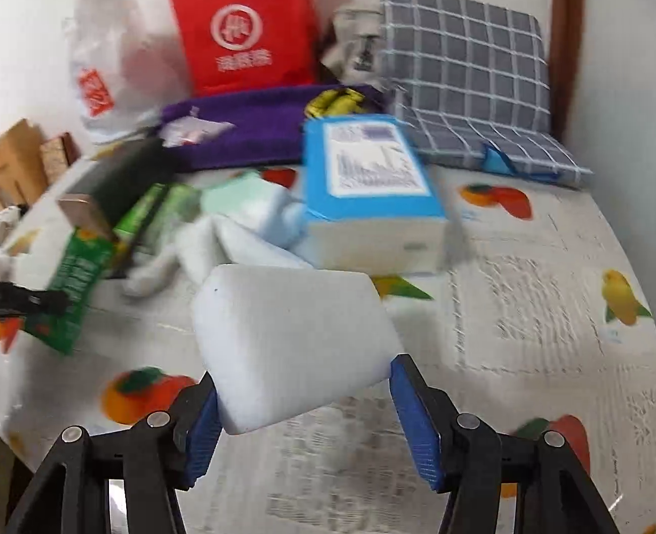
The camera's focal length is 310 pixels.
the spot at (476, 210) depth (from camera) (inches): 10.4
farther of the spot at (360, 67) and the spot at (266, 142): spot at (360, 67)
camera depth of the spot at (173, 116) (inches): 17.1
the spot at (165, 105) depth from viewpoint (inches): 18.5
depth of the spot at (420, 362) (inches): 6.8
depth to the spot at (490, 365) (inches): 6.6
